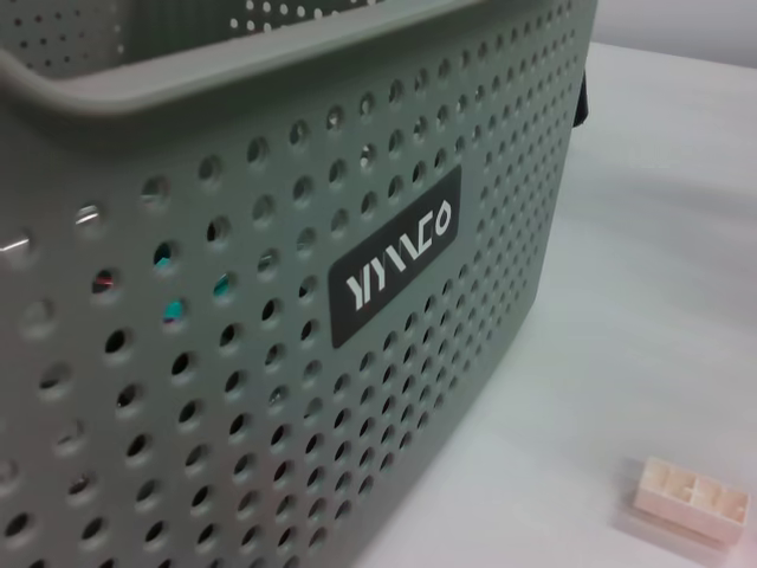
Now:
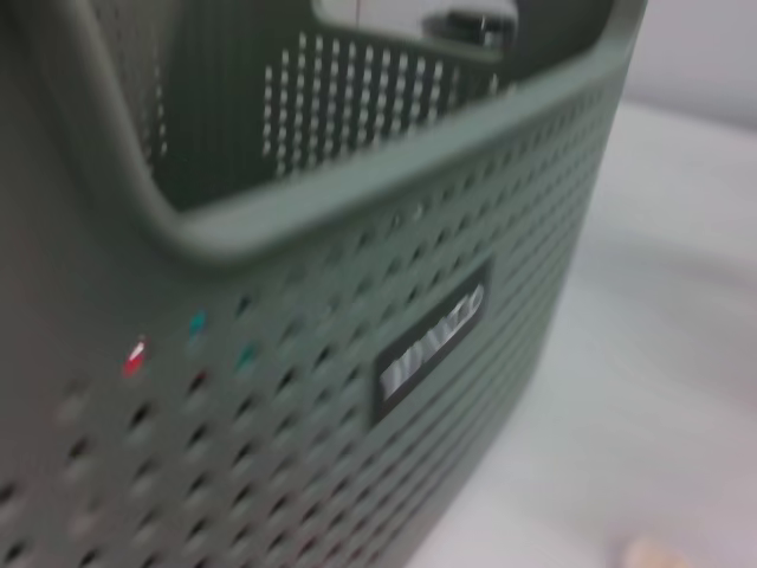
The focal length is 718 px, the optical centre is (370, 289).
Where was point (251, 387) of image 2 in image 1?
[178, 291]
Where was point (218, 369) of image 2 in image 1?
[131, 268]
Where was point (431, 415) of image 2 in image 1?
[412, 338]
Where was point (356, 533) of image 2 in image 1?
[339, 459]
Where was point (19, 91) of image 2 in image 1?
out of view
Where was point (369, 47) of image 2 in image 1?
out of view
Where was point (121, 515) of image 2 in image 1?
[36, 426]
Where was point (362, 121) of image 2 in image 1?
hidden
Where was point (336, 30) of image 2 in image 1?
out of view
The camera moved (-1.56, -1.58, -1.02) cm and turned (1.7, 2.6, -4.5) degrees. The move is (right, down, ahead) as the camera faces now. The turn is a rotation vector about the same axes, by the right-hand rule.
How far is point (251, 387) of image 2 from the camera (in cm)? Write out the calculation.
Match in image 1: (178, 291)
Lens distortion: small
With the camera's turn undone = (178, 291) rotated by (-1.7, -2.6, 4.5) degrees = (142, 296)
Parallax in x = 142 - 251 = -109 px
Pixels from centre = 142 - 370 = -228 px
Depth = (focal length * move right - pixels from centre * move ahead) / parallax = (718 * (-1.56) - (-228) * (-1.02)) / (-109) = (-1120.08 - 232.56) / (-109) = -1352.64 / (-109) = 12.4 cm
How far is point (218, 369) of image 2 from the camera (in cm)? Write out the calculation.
Match in image 1: (131, 268)
Lens distortion: small
With the camera's turn undone = (131, 268) rotated by (-1.7, -2.6, 4.5) degrees = (96, 269)
Parallax in x = 96 - 218 = -122 px
Pixels from centre = 96 - 370 = -274 px
Depth = (focal length * move right - pixels from centre * move ahead) / parallax = (718 * (-1.56) - (-274) * (-1.02)) / (-122) = (-1120.08 - 279.48) / (-122) = -1399.56 / (-122) = 11.5 cm
